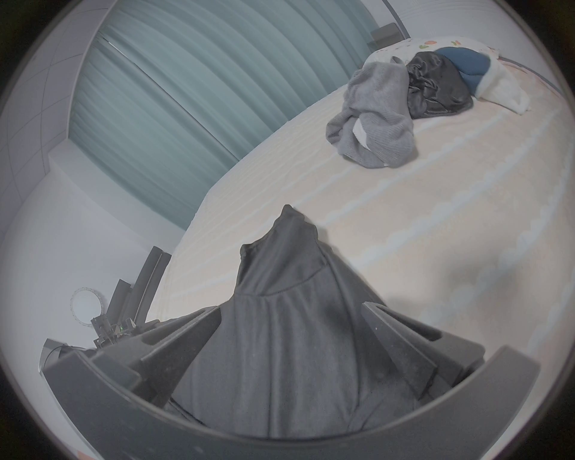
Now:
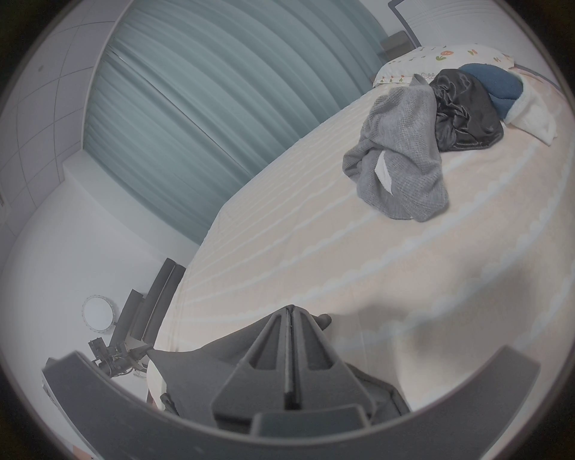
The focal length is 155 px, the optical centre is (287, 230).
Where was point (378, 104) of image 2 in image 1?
[355, 76]
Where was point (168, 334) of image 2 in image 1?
[156, 314]
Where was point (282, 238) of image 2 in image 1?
[269, 200]
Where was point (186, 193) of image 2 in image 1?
[172, 178]
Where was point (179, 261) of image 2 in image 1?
[166, 249]
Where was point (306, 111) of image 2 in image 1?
[294, 96]
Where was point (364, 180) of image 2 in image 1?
[343, 139]
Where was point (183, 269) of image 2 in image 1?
[169, 255]
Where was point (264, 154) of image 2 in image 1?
[252, 140]
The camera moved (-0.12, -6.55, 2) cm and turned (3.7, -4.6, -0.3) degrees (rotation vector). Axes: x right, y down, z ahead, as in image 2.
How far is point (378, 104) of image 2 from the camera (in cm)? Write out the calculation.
In image 1: (355, 76)
Lens distortion: too large to triangulate
Estimated depth ≈ 16.9 cm
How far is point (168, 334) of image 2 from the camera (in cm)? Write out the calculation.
In image 1: (156, 314)
Lens distortion: too large to triangulate
Estimated depth ≈ 49.6 cm
